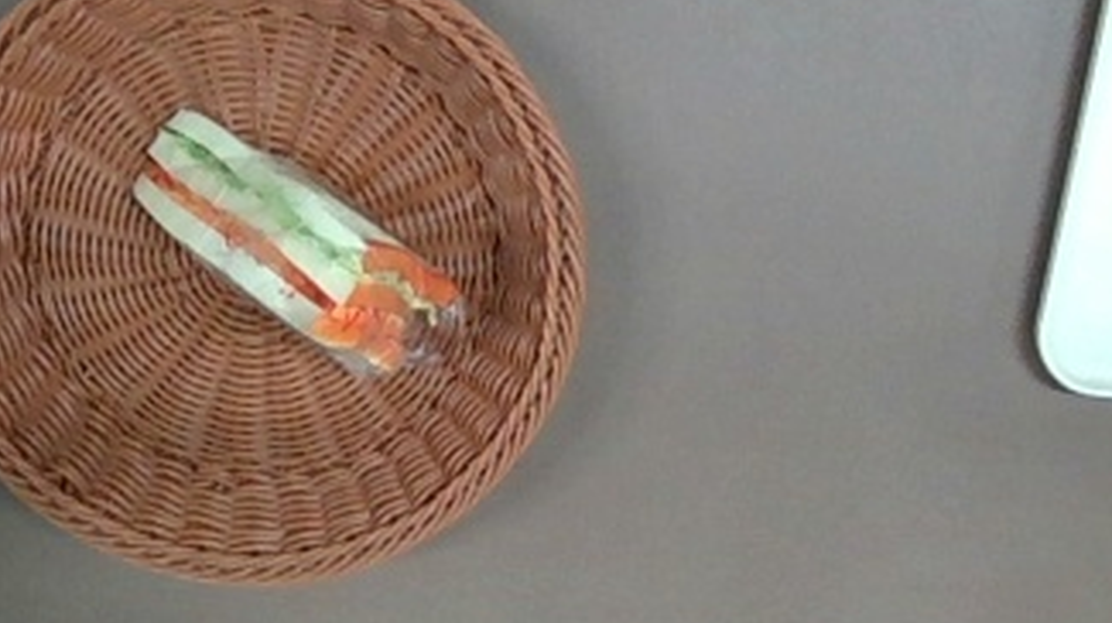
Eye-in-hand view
Someone mistakenly called the smaller of these two the bigger one. Which did they call bigger, the basket at [70, 395] or the sandwich?
The sandwich
False or true: the sandwich is not smaller than the basket at [70, 395] in real life?
False
Left or right: which direction should I push the sandwich to widen its gap from the photo's centre line?
Left
